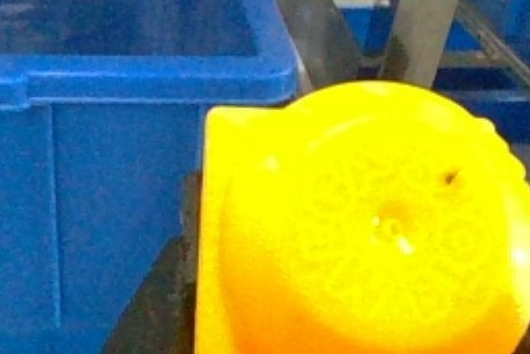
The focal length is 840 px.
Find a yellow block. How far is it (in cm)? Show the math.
Pixel: (369, 245)
Endpoints: (197, 318), (524, 330)
Size in the image = √((524 - 197)² + (330 - 318)²) = 327 px
Real size ≈ 2.9 cm
Depth = focal length · real size / size in the image = 840 · 2.9 / 327 = 7.4 cm
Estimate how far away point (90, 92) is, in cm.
35.7
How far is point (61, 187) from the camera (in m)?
0.391
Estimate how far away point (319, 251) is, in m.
0.068
